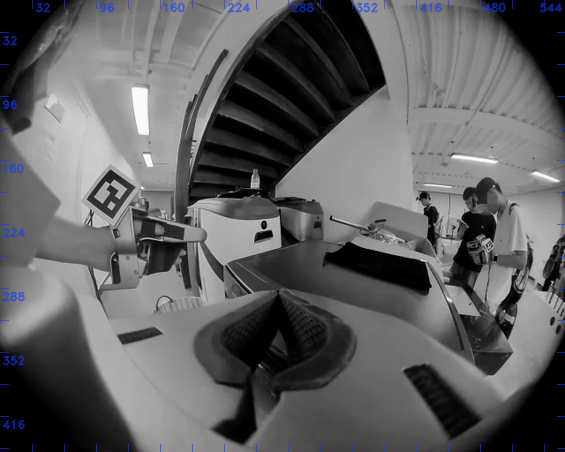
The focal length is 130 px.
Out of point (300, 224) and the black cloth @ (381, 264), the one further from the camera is point (300, 224).
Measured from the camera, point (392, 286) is 26.5 cm away.
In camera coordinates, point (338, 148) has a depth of 138.4 cm.
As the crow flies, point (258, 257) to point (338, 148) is 155.9 cm.
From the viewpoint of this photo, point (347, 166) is 136.8 cm away.
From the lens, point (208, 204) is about 71.1 cm away.
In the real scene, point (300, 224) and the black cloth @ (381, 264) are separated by 87.7 cm, point to point.
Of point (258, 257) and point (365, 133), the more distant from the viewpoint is point (365, 133).
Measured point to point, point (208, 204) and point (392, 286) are 87.9 cm apart.
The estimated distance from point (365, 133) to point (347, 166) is 43.3 cm.
